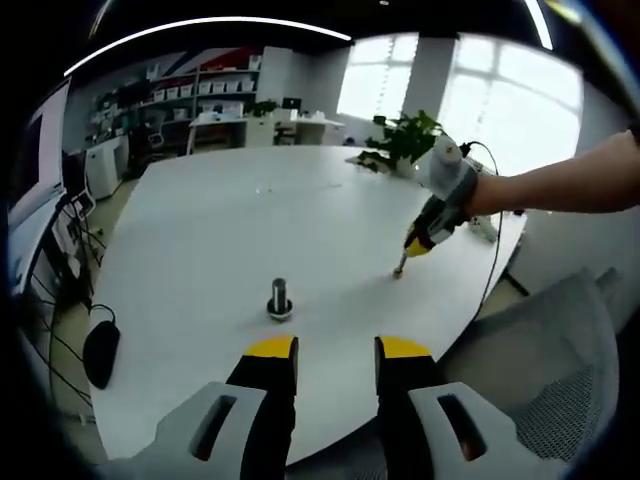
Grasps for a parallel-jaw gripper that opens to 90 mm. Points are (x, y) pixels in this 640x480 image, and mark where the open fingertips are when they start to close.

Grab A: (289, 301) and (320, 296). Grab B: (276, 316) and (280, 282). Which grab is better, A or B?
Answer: B

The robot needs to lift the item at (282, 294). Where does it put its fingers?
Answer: [[264, 298], [294, 299]]

